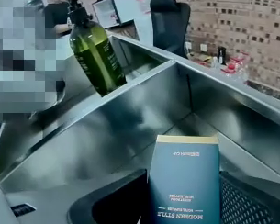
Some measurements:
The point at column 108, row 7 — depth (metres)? Around 2.416 metres.
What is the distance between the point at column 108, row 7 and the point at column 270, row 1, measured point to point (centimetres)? Estimated: 272.9 centimetres.
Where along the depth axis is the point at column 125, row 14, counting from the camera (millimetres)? Looks like 2351 millimetres.
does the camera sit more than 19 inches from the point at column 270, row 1 Yes
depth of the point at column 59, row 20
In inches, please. Close to 77.1 inches.
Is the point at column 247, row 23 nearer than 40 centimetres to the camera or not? No
